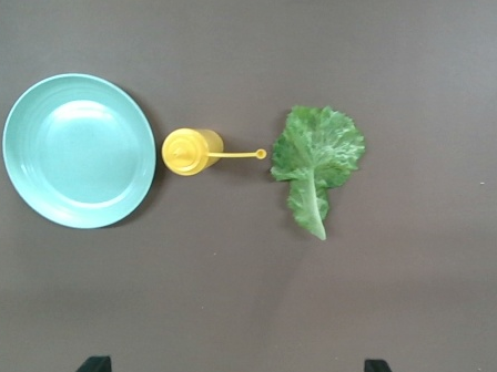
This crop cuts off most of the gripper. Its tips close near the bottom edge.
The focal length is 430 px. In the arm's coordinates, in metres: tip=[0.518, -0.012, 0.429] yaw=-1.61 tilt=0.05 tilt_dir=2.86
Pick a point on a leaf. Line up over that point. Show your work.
Leaf: pixel (320, 147)
Going straight down, the gripper lands at: (263, 205)
Error right in the picture: about 0.075 m
Error up in the picture: about 0.079 m
Picture right, in the arm's axes = (cos(yaw), sin(yaw)) = (cos(-1.61), sin(-1.61)) = (-0.039, -0.999)
Picture up, in the arm's axes = (-sin(yaw), cos(yaw)) = (0.999, -0.039)
Move = error right * picture right + error up * picture up = 0.075 * (-0.039, -0.999) + 0.079 * (0.999, -0.039) = (0.076, -0.078) m
New position = tip + move = (0.518, -0.012) + (0.076, -0.078) = (0.594, -0.090) m
Length of the move = sqrt(0.076^2 + (-0.078)^2) = 0.109 m
Lined up before the move (within 0.02 m)? 0.109 >= 0.02, so no
